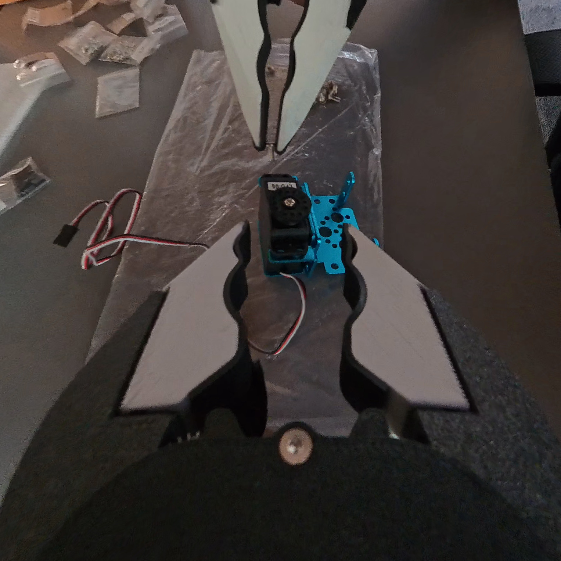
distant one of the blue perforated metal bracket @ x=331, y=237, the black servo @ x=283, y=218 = The blue perforated metal bracket
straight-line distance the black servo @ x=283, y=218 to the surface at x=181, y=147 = 15 cm
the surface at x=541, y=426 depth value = 6 cm
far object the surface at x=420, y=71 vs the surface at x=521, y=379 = The surface at x=420, y=71
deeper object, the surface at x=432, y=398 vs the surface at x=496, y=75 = The surface at x=496, y=75
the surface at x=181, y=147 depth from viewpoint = 23 cm
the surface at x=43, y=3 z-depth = 35 cm
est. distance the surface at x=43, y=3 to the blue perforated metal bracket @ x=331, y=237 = 48 cm
